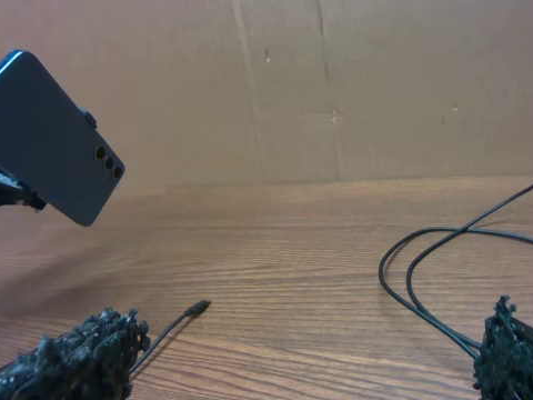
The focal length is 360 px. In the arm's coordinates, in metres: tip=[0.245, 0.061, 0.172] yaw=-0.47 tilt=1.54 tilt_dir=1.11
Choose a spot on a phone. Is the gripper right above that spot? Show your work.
Phone: pixel (28, 129)
Spot straight below the gripper: below the image
Offset right in the image ≈ -0.213 m
Offset up in the image ≈ 0.191 m
Image right, in the arm's axes = (cos(yaw), sin(yaw)) = (cos(-0.47), sin(-0.47)) = (0.892, -0.453)
Image up, in the arm's axes = (-sin(yaw), cos(yaw)) = (0.453, 0.892)
Move = offset right * image right + offset up * image up = -0.213 * (0.892, -0.453) + 0.191 * (0.453, 0.892) = (-0.103, 0.267) m
Target = tip + move = (0.245, 0.061) + (-0.103, 0.267) = (0.142, 0.328) m
Distance to move = sqrt((-0.103)^2 + 0.267^2) = 0.286 m
Lined up (within 0.02 m)? 0.286 >= 0.02, so no
